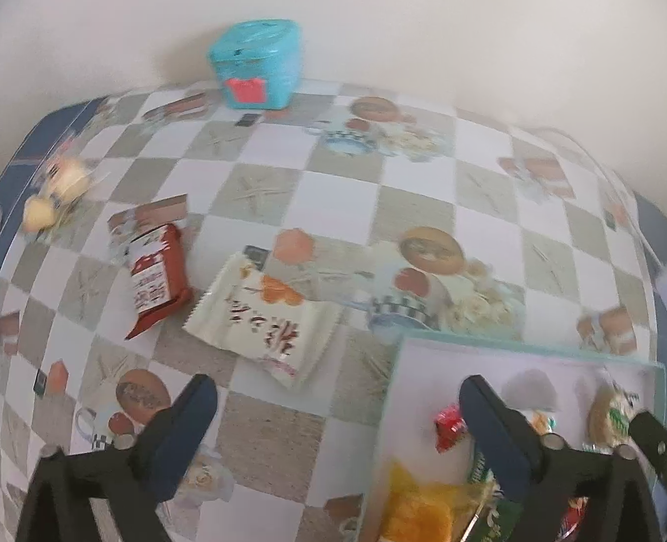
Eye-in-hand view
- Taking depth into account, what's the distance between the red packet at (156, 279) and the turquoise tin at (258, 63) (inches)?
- 8.2 in
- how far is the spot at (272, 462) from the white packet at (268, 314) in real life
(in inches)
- 3.7 in
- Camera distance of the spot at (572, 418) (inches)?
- 6.5 in
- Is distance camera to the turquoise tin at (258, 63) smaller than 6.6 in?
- No
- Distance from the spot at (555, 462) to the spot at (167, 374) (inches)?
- 8.6 in
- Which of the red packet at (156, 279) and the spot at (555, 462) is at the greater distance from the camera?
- The red packet at (156, 279)
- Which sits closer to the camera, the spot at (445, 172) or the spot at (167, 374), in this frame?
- The spot at (167, 374)
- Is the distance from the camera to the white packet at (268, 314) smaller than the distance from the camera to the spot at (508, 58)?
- Yes
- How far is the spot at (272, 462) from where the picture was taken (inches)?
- 6.4 in
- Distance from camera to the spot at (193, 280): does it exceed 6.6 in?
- Yes
